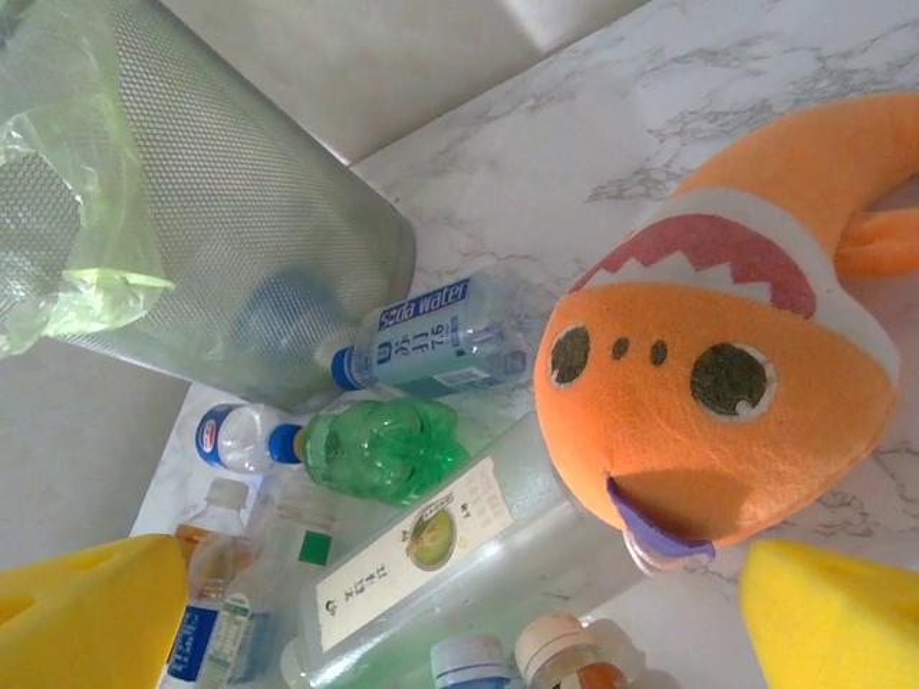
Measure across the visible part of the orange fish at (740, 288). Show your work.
Actual size ≈ 10.3 cm
Edges: (663, 207), (880, 434)
Size in the image = √((880 − 663)² + (434 − 207)²) = 314 px
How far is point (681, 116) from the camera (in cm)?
33.8
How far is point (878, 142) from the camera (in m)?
0.215
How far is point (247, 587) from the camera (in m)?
0.333
